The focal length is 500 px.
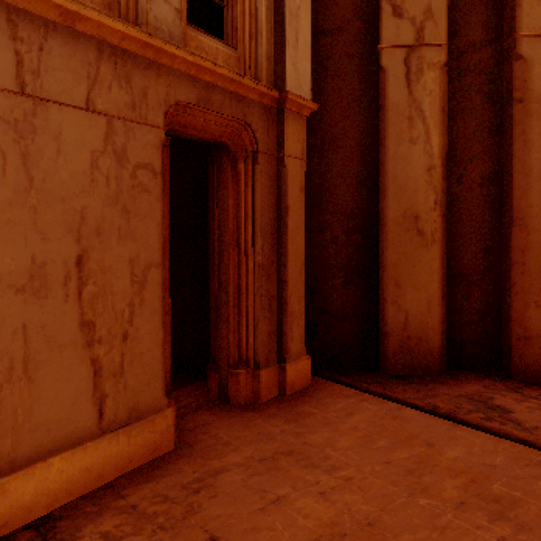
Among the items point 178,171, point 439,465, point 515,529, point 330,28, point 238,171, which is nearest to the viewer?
point 515,529

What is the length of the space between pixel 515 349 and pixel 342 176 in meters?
4.25

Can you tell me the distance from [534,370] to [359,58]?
627 cm

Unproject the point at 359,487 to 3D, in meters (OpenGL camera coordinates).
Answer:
(0.90, -2.12, -4.97)

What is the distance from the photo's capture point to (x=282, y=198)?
25.0 feet

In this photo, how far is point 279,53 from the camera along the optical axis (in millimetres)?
7394

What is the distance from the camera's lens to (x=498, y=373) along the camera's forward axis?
28.6 ft

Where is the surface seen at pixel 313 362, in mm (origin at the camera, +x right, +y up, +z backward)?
(828, -1713, -9407)

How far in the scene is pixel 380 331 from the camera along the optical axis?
29.3ft

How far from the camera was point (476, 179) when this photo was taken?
28.5 feet

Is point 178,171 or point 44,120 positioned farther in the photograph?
point 178,171

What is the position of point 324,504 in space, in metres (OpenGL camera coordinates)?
(0.51, -2.15, -4.69)

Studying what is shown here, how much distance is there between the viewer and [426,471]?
5241mm

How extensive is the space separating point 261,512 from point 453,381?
490 cm

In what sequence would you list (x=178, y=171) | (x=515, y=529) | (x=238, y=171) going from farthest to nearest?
(x=178, y=171)
(x=238, y=171)
(x=515, y=529)

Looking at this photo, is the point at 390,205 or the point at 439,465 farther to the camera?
the point at 390,205

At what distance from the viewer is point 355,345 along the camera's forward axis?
9267 mm

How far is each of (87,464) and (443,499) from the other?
3421mm

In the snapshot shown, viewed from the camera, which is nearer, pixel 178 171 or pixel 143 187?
pixel 143 187

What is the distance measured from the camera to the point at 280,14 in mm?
7333

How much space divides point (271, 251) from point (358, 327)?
2.66 meters

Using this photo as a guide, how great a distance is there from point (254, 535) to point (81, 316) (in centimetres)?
253

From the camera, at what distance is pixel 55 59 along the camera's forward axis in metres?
4.57
